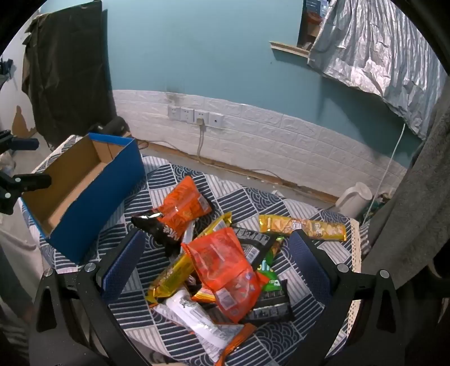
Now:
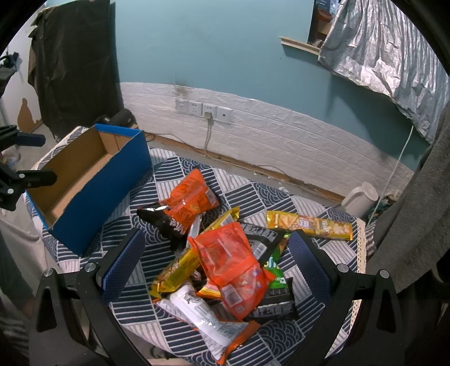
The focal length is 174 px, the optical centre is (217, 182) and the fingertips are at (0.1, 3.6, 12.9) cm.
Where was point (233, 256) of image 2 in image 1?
[226, 260]
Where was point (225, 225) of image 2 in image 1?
[217, 230]
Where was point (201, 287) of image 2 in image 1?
[196, 292]
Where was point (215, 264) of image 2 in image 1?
[208, 268]
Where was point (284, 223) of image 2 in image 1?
[277, 226]
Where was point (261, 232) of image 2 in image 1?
[254, 237]
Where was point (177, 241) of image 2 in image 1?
[172, 248]
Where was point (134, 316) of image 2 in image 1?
[132, 322]
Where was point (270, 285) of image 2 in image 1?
[264, 288]
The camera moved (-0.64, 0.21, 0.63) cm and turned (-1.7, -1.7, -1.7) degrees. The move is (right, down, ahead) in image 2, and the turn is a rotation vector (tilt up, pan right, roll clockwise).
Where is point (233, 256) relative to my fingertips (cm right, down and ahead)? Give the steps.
Same point in image 1: (226, 260)
Lens distortion: small
Corrected for the turn = (226, 260) rotated by (1.7, 1.7, 1.7) degrees = (229, 254)
Disparity in x = 229 − 233 = -4 px, too small to triangulate
Depth ≈ 24.7 cm
Right of the camera ≈ 2.3 cm
Down from the camera ≈ 11.2 cm
From the fingertips = (right, down, depth) − fingertips = (2.3, 11.2, 24.7) − (0.1, 3.6, 12.9) = (2.2, 7.6, 11.8) cm
Between the fingers? no
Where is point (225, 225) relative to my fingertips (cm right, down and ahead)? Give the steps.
Same point in image 1: (217, 230)
Lens distortion: small
Corrected for the turn = (217, 230) rotated by (1.7, 1.7, 1.7) degrees = (221, 225)
Disparity in x = 221 − 225 = -4 px, too small to triangulate
Depth ≈ 30.0 cm
Right of the camera = (x − centre x) × depth / focal length = (225 − 217) × 30.0 / 174 = 1.4 cm
Down from the camera = (y − centre y) × depth / focal length = (225 − 182) × 30.0 / 174 = 7.4 cm
From the fingertips = (right, down, depth) − fingertips = (1.4, 7.4, 30.0) − (0.1, 3.6, 12.9) = (1.3, 3.8, 17.1) cm
Between the fingers? no
